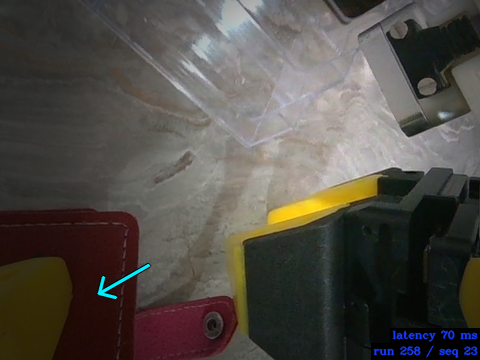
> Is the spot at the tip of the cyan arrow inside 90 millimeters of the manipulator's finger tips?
yes
